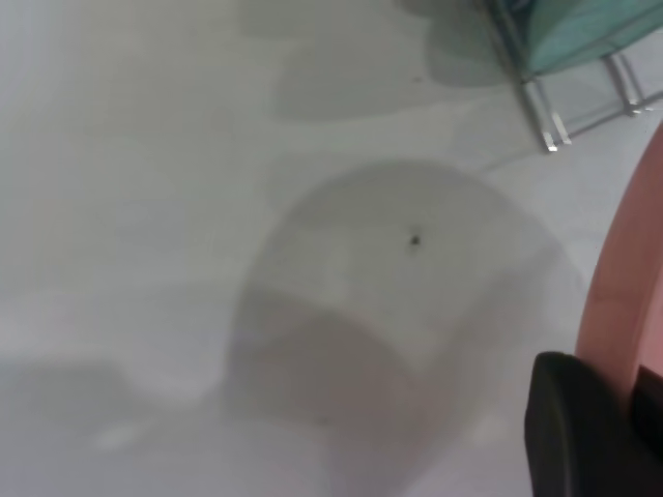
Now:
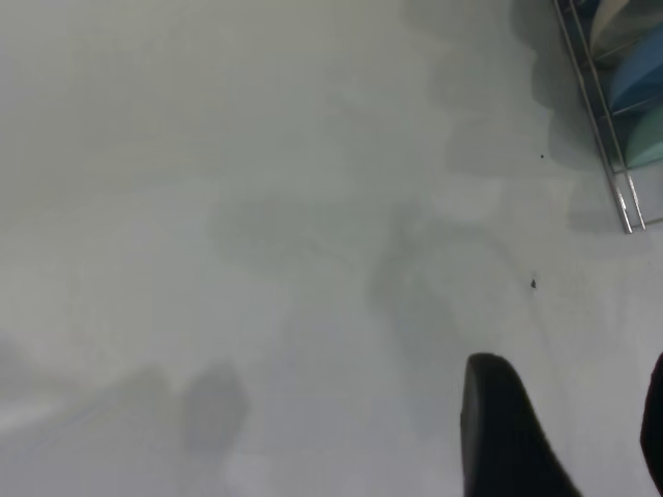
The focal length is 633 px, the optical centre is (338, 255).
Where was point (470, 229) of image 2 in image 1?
[317, 188]
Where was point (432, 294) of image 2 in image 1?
[266, 280]
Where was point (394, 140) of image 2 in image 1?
[188, 93]
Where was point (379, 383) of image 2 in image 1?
[192, 407]
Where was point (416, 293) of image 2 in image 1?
[242, 283]
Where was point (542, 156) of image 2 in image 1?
[417, 79]
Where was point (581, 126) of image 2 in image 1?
[473, 32]
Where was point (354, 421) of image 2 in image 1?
[157, 463]
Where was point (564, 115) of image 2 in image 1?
[446, 22]
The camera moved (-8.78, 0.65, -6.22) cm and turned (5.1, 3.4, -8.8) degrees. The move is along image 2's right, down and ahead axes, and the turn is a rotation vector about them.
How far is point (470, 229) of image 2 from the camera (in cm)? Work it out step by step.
Same point in image 1: (317, 188)
Lens distortion: small
With the camera's turn undone = (317, 188) rotated by (-5.1, -3.4, 8.8) degrees = (286, 239)
Parallax in x = 286 - 470 = -184 px
Pixels from centre = 286 - 338 = -52 px
Depth = (focal length * move right - pixels from centre * move ahead) / parallax = (633 * (-8.78) - (-52) * (-6.22)) / (-184) = (-5557.74 - 323.44) / (-184) = -5881.18 / (-184) = 32.0 cm
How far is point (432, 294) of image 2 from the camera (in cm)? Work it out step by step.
Same point in image 1: (266, 280)
Lens distortion: small
With the camera's turn undone = (266, 280) rotated by (-5.1, -3.4, 8.8) degrees = (220, 323)
Parallax in x = 220 - 432 = -212 px
Pixels from centre = 220 - 338 = -118 px
Depth = (focal length * move right - pixels from centre * move ahead) / parallax = (633 * (-8.78) - (-118) * (-6.22)) / (-212) = (-5557.74 - 733.96) / (-212) = -6291.7 / (-212) = 29.7 cm
